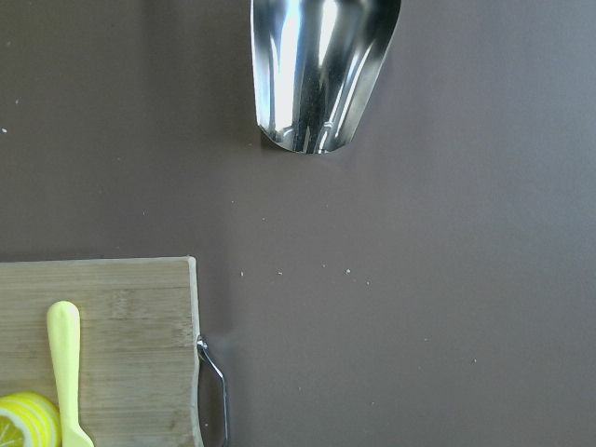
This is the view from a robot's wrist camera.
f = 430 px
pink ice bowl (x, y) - pink ice bowl not visible
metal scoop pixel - (322, 65)
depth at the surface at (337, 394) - 333 millimetres
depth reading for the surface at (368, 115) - 317 millimetres
